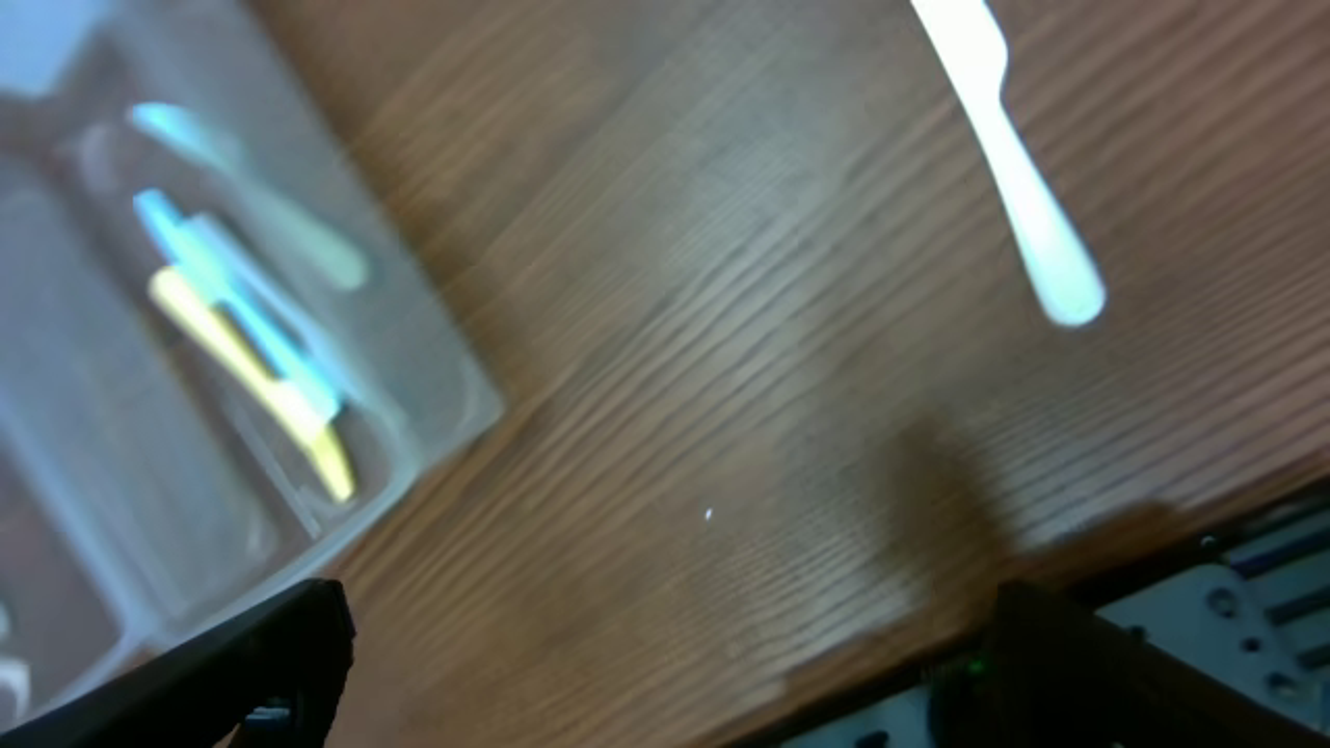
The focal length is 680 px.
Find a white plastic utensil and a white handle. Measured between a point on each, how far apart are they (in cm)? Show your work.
White plastic utensil: pixel (963, 30), depth ≈ 26.3 cm
White handle: pixel (1060, 262), depth ≈ 26.7 cm
Offset in the image plane ≈ 10.0 cm
Depth offset = 26.7 - 26.3 = 0.4 cm
Distance = √(offset in the image plane² + depth offset²) = √(10.0² + 0.4²) = 10.0 cm
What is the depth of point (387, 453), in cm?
37.6
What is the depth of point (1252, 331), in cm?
25.4
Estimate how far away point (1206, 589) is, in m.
0.255
